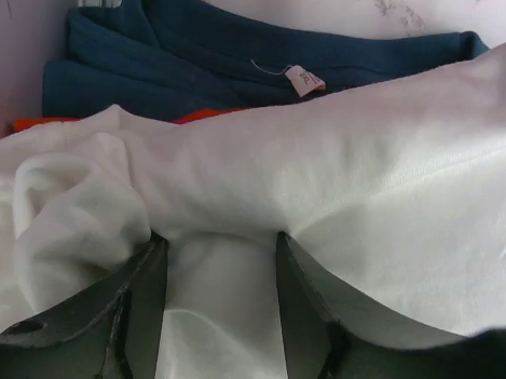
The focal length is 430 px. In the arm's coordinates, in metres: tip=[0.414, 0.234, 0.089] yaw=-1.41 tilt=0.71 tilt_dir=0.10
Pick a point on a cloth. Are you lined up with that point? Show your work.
Cloth: pixel (165, 55)
Where the gripper would land if it went straight down: (220, 247)
Offset right in the image ≈ -0.023 m
Offset up in the image ≈ 0.075 m
Image right, in the arm's axes = (cos(yaw), sin(yaw)) = (cos(-1.41), sin(-1.41)) = (0.160, -0.987)
Image up, in the arm's axes = (-sin(yaw), cos(yaw)) = (0.987, 0.160)
Move = offset right × image right + offset up × image up = -0.023 × (0.160, -0.987) + 0.075 × (0.987, 0.160) = (0.070, 0.035) m
New position = tip + move = (0.414, 0.234) + (0.070, 0.035) = (0.484, 0.269) m
Distance to move = √(0.070² + 0.035²) = 0.078 m
Lined up (within 0.02 m)? 0.078 ≥ 0.02, so no
